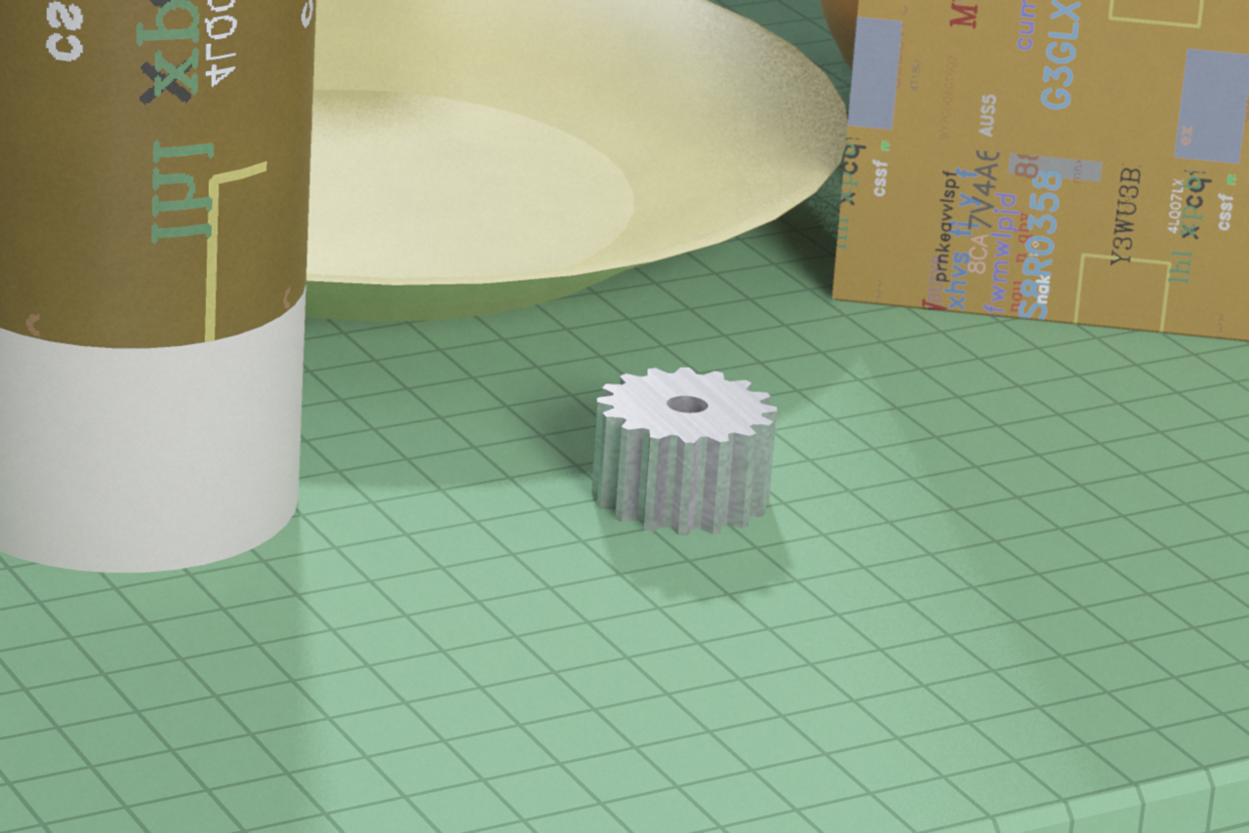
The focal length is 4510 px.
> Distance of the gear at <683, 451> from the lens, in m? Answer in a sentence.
The range from the camera to the gear at <683, 451> is 0.753 m.
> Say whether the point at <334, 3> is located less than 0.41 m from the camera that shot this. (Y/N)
N
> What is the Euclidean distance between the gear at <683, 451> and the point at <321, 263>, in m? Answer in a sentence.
A straight line from the gear at <683, 451> to the point at <321, 263> would be 0.119 m long.
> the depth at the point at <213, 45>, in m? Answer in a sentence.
The distance from the camera to the point at <213, 45> is 0.700 m.
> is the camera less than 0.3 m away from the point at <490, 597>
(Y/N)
N
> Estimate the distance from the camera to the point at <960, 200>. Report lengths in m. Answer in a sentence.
In this image, the depth of the point at <960, 200> is roughly 0.843 m.
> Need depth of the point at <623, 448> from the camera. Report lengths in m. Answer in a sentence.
The distance from the camera to the point at <623, 448> is 0.757 m.
